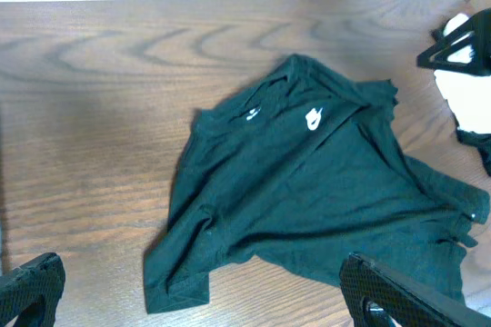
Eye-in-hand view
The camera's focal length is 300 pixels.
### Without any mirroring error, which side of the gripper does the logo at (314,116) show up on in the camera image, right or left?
right

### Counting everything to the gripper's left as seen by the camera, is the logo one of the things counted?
no

